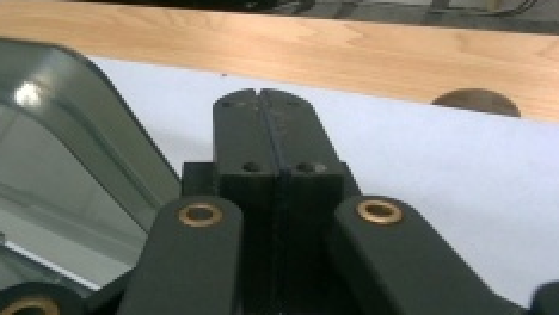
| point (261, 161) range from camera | 8.8cm |
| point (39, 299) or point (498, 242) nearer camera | Point (39, 299) |
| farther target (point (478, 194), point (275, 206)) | Point (478, 194) |
